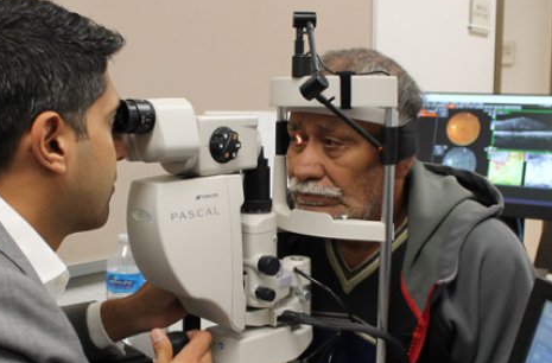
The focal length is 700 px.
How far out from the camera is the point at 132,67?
5.69 ft

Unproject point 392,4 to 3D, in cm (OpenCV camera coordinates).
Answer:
(42, -65, 262)

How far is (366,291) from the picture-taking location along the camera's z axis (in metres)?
1.38

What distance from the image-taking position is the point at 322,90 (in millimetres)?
1028

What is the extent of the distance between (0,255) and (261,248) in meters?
0.41

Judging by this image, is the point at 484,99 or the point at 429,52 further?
the point at 429,52

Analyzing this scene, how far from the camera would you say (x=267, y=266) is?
104 centimetres

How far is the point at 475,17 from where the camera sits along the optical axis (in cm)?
310

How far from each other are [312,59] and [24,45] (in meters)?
0.41

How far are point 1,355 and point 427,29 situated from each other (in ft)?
8.09

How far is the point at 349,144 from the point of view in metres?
1.32

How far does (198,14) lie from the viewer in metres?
1.89

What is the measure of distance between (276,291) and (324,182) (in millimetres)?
335

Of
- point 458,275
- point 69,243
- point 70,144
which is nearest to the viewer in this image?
point 70,144

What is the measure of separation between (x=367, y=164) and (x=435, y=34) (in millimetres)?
1721

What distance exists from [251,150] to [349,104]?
0.16 metres

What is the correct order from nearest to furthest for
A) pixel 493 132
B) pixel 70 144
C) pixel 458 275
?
pixel 70 144 → pixel 458 275 → pixel 493 132

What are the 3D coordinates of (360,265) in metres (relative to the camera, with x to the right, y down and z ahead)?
(0.17, 0.17, 1.39)

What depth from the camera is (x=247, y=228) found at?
3.46ft

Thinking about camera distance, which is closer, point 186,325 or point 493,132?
point 186,325

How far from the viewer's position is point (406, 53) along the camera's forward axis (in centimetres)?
274

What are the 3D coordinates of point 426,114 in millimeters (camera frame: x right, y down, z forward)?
(503, -223, 2388)

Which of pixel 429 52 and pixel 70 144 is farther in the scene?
pixel 429 52
